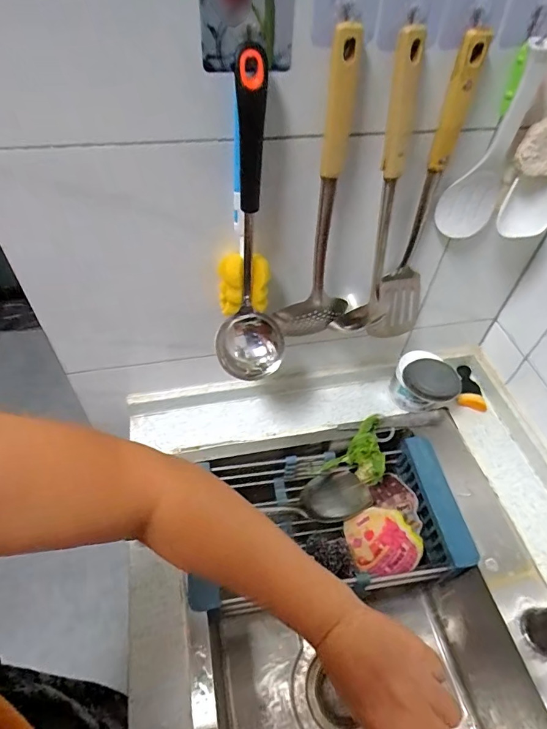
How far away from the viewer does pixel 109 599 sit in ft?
3.801

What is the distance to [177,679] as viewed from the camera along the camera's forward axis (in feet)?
1.507

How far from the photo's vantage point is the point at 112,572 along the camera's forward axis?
3.973 ft

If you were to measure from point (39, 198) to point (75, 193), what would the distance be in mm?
41

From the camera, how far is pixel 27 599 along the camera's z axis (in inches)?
45.16

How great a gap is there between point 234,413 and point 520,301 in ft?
1.586

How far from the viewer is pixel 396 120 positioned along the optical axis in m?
0.394

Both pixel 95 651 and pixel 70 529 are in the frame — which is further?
pixel 95 651

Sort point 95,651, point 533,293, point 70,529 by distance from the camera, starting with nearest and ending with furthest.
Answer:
point 70,529
point 533,293
point 95,651

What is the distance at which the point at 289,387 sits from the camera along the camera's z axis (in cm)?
71.4

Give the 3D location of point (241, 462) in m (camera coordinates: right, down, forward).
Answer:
(-0.049, 0.150, 0.661)

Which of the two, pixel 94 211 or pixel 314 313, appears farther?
pixel 314 313

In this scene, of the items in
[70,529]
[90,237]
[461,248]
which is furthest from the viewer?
[461,248]

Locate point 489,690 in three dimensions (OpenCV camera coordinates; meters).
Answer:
(0.305, 0.459, 0.604)

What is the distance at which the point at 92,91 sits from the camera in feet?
1.049

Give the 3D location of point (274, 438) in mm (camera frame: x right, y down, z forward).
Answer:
(1, 116, 672)

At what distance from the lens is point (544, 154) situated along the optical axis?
45.2 centimetres

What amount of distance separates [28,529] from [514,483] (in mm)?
638

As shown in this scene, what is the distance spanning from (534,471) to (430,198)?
444 mm

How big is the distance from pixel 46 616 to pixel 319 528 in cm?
90.6

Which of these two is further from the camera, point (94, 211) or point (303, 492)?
point (303, 492)

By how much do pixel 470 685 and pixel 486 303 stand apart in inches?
22.62

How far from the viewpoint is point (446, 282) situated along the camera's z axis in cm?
62.5
